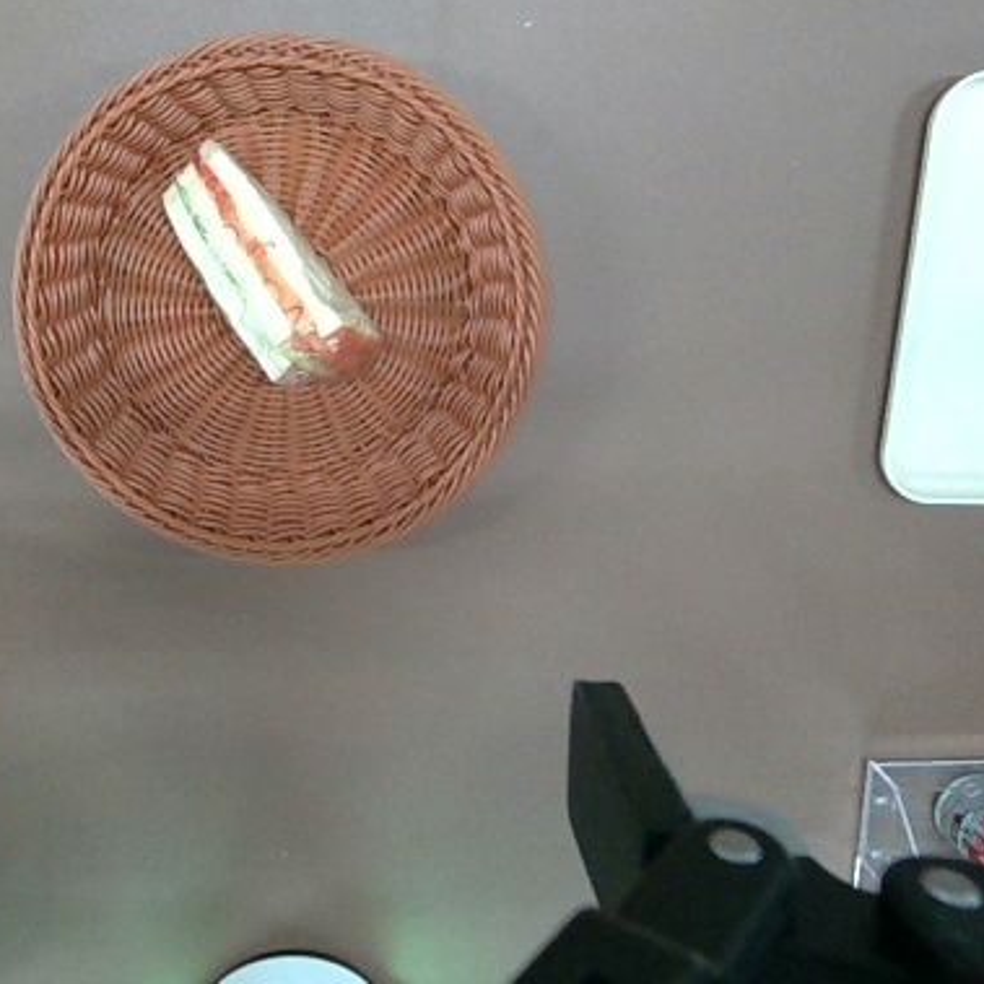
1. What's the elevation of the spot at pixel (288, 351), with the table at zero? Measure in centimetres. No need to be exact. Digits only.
13
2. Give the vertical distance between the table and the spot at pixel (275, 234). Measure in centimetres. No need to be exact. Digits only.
9
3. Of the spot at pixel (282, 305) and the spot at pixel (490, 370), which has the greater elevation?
spot at pixel (282, 305)
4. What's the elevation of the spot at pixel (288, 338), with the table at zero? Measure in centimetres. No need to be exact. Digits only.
13
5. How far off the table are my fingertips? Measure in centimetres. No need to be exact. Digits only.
45
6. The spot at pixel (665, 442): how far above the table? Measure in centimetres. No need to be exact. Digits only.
0
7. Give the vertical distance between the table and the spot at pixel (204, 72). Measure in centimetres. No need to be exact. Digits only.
6
